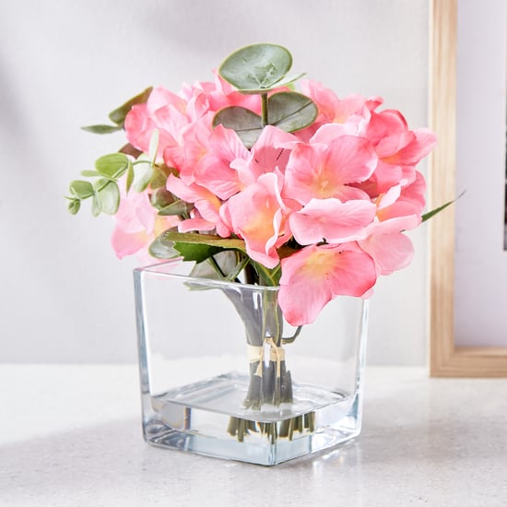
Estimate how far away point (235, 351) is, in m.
0.661
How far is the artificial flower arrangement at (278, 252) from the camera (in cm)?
59.7
